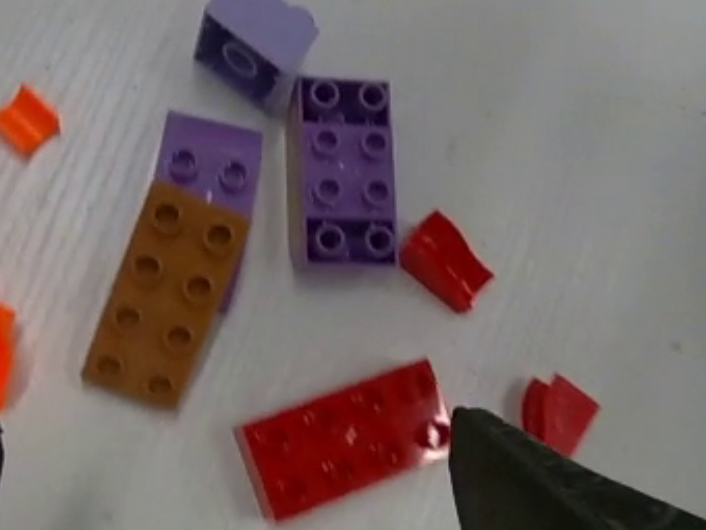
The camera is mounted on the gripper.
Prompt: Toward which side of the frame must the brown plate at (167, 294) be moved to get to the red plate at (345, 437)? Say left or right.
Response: right

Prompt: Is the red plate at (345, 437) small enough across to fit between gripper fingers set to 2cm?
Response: no

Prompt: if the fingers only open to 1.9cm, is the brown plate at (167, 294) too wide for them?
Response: yes

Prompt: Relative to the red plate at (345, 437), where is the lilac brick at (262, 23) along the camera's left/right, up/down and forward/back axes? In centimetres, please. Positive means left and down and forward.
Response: (2.5, -12.7, 0.0)

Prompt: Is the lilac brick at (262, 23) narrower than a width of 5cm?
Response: yes

